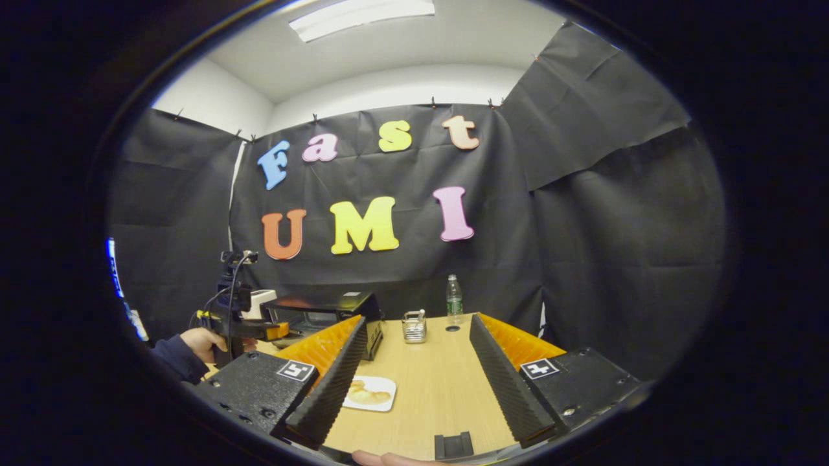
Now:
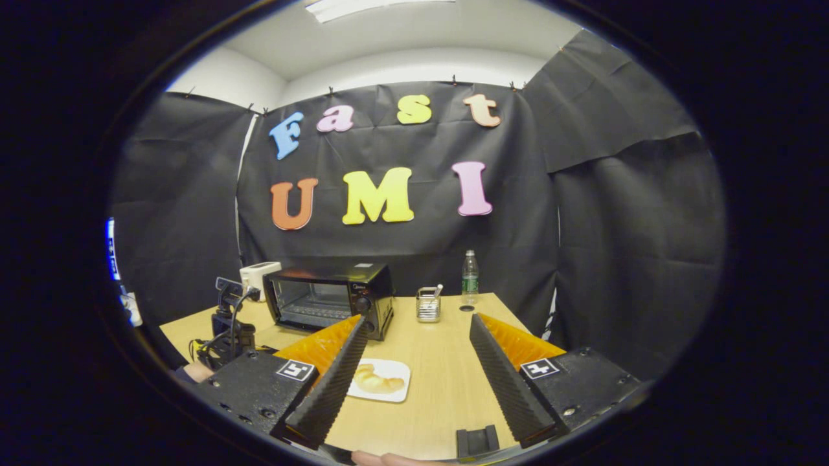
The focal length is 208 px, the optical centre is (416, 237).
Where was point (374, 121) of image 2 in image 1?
[357, 150]
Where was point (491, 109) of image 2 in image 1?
[469, 130]
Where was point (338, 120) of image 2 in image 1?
[322, 149]
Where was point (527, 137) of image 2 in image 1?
[505, 157]
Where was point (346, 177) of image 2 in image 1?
[332, 208]
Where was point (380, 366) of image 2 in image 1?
[369, 382]
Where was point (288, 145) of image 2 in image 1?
[276, 175]
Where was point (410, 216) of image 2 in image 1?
[396, 244]
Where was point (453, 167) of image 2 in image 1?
[434, 193]
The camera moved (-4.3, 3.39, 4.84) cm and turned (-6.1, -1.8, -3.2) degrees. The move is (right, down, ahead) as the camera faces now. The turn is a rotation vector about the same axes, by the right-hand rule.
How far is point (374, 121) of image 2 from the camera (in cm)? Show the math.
Same point in image 1: (357, 150)
Lens distortion: too large to triangulate
Estimated depth ≈ 102.2 cm
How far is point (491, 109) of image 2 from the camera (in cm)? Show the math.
Same point in image 1: (469, 130)
Lens distortion: too large to triangulate
Estimated depth ≈ 98.7 cm
